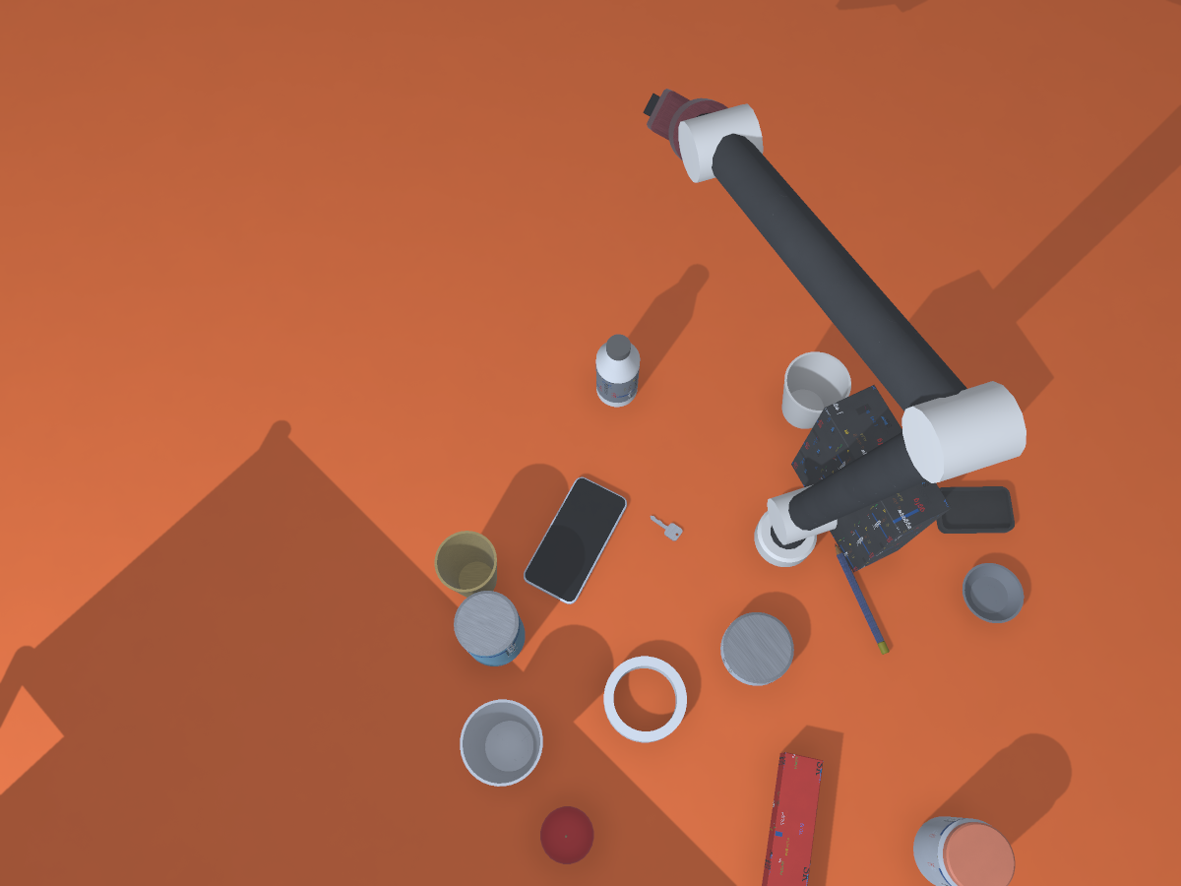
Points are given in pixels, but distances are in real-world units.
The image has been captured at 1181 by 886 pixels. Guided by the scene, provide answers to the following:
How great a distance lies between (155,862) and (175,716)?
164 mm

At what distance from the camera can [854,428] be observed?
1074mm

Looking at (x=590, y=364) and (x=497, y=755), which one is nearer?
(x=497, y=755)

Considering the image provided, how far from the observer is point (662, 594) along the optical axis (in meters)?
1.218

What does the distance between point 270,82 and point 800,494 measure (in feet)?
3.413

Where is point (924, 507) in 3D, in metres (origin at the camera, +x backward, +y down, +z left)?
(-1.043, 0.070, -0.360)

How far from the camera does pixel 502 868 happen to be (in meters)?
1.113

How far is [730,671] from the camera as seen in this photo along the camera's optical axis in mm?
1170

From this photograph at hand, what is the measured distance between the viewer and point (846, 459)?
42.76 inches

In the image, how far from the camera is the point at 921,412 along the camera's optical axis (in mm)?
664

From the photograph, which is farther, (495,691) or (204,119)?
(204,119)

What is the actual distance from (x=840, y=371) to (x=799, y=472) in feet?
0.456

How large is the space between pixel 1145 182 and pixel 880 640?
804mm

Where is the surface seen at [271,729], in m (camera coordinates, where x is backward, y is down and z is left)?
(-1.167, 0.346, 0.385)

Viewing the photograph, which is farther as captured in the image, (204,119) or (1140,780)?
(204,119)

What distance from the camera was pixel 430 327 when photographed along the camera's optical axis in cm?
134.6

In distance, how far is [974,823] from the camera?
102.2cm

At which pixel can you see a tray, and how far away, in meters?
(976,510), 1.247 meters

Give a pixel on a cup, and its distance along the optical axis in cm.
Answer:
(501, 742), 115.6 cm
